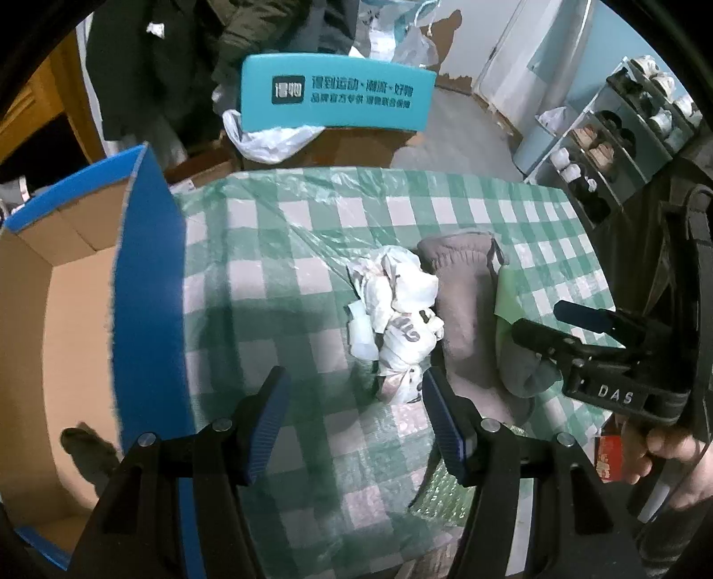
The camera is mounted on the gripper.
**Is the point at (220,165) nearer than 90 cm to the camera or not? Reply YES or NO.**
YES

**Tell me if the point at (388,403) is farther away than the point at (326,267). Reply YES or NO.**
NO

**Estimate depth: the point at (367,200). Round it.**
28 cm

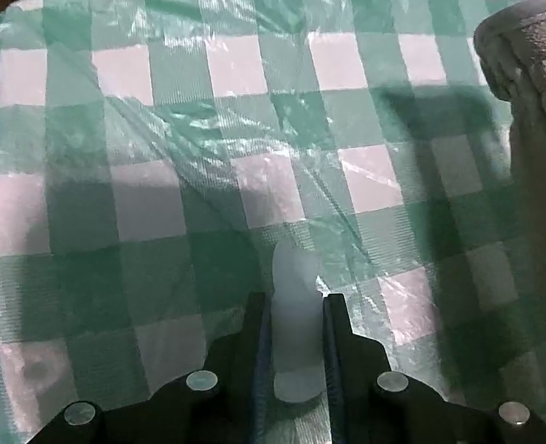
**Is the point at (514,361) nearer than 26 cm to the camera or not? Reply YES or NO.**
YES

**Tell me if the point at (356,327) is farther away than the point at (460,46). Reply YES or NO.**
NO

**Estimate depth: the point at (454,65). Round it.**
23 cm

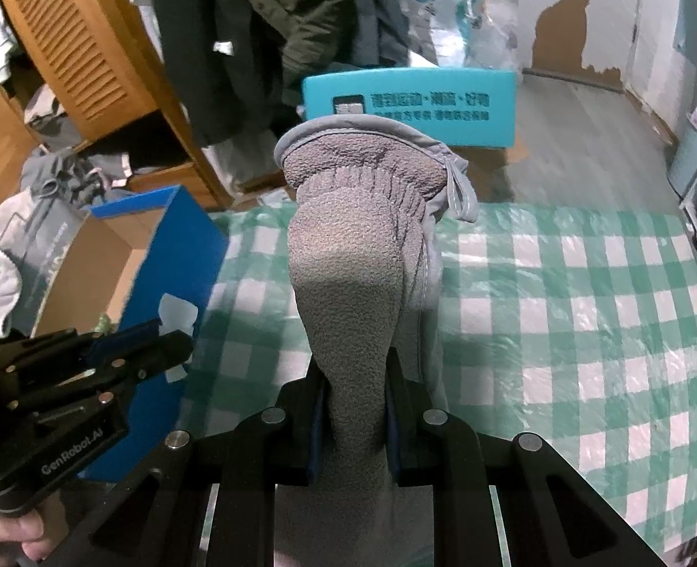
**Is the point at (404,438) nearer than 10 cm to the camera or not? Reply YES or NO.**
YES

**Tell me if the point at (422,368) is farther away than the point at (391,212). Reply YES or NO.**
YES

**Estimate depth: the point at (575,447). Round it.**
20 cm

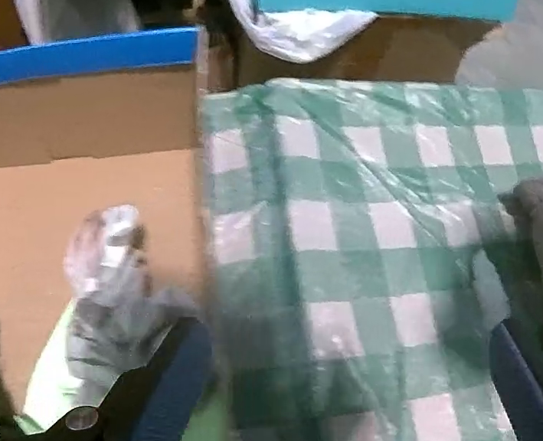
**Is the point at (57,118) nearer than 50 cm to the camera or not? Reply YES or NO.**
YES

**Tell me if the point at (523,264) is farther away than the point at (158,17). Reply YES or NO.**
NO

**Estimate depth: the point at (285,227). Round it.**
30 cm

